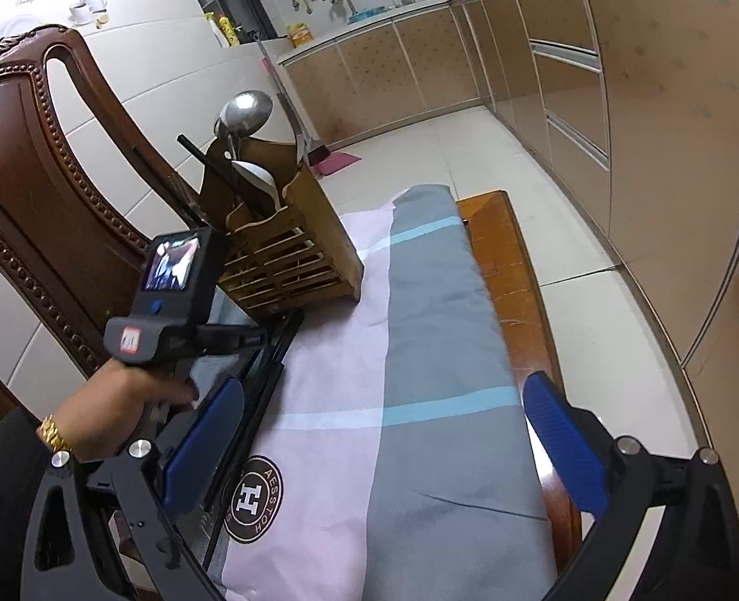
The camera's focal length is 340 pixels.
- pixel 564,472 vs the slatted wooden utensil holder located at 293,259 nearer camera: pixel 564,472
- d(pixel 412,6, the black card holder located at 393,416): not in frame
